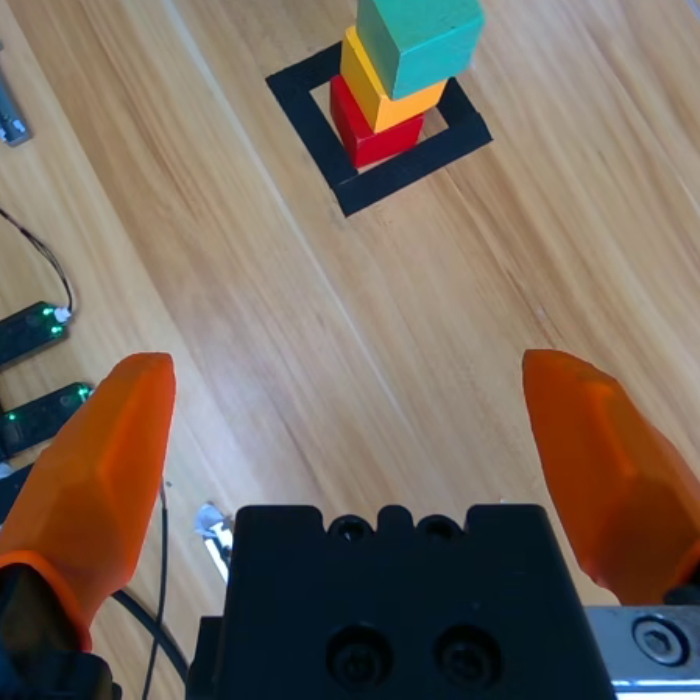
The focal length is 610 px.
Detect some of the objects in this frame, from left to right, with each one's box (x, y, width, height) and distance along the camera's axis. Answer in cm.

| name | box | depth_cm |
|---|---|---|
| red cube | [331, 75, 93, 93] | 34.4 |
| yellow cube | [341, 27, 105, 106] | 30.1 |

